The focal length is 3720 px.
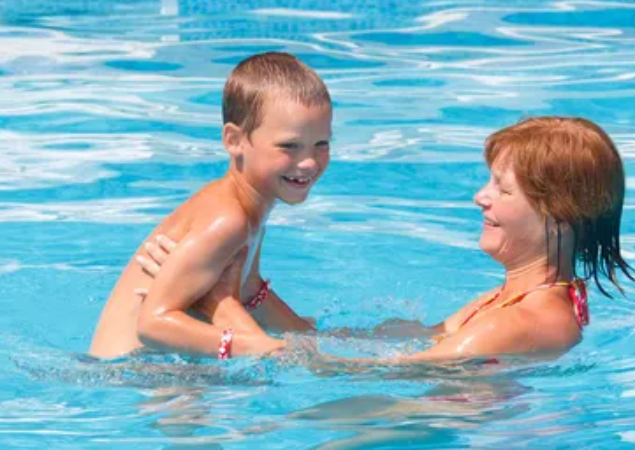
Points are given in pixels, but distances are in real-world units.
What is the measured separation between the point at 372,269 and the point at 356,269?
0.07 m

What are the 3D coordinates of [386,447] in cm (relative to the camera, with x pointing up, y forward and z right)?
(-54, 903, 17)

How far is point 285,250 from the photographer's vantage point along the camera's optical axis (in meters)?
13.3

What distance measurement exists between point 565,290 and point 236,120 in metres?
0.98

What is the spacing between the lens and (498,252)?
971 cm

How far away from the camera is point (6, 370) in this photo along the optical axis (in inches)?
415

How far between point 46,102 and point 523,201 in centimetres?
771

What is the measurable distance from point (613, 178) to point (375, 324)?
7.76ft

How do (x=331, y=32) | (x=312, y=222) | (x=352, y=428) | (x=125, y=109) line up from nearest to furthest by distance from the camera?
(x=352, y=428) → (x=312, y=222) → (x=125, y=109) → (x=331, y=32)

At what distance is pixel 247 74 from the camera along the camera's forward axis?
9725 millimetres

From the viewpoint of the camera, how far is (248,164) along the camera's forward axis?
9.82m

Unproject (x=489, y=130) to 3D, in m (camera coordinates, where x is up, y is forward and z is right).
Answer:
(0.41, 16.09, 0.74)

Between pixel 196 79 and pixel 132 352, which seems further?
pixel 196 79

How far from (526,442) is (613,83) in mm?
8611

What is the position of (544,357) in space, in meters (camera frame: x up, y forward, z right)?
(-0.35, 9.68, 0.59)

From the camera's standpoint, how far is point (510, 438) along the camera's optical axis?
9.17 meters

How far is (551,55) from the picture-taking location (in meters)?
18.9

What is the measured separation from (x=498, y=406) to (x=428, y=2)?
39.9 feet

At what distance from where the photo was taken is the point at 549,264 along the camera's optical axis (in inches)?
382

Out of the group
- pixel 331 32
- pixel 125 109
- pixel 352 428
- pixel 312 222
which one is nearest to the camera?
pixel 352 428

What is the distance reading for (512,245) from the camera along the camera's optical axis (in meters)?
9.67

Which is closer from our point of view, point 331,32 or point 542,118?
point 542,118

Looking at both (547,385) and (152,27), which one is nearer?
(547,385)
